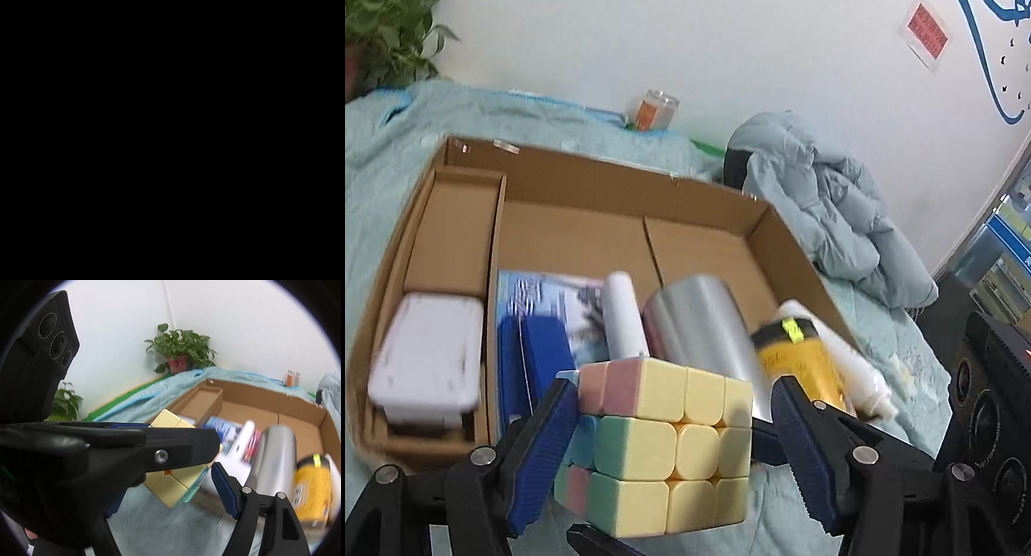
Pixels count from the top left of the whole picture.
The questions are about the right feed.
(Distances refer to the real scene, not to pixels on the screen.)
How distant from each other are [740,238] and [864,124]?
3.145ft

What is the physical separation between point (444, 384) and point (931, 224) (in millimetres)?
2378

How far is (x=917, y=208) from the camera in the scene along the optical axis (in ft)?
5.452

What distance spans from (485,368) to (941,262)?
2.930 metres

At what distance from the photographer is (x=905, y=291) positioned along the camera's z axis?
67.2 centimetres

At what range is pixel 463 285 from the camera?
261 mm

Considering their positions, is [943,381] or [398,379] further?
[943,381]

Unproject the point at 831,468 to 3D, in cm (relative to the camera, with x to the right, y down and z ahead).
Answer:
(3.3, 4.3, 6.9)

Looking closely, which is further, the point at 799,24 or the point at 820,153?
the point at 799,24

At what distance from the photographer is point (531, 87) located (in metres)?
0.751

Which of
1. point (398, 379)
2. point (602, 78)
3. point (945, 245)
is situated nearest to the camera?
point (398, 379)

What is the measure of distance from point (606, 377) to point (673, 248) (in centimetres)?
40.3

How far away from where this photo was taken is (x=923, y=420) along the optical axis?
0.482 meters

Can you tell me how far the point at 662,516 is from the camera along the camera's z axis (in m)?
0.095

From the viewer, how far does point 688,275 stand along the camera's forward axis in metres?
0.482

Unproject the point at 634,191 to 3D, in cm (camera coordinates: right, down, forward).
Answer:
(-7.5, -12.3, 49.5)

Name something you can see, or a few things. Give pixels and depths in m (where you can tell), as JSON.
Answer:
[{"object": "steel cylinder", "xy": [700, 327], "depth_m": 0.304}, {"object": "pastel cube", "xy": [670, 445], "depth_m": 0.104}, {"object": "potted plant", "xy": [353, 28]}, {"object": "blue stapler", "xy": [541, 351], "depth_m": 0.225}, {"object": "white case", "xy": [430, 357], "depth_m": 0.178}, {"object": "cardboard box", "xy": [618, 175], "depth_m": 0.469}]

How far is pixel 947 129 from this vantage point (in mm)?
1311
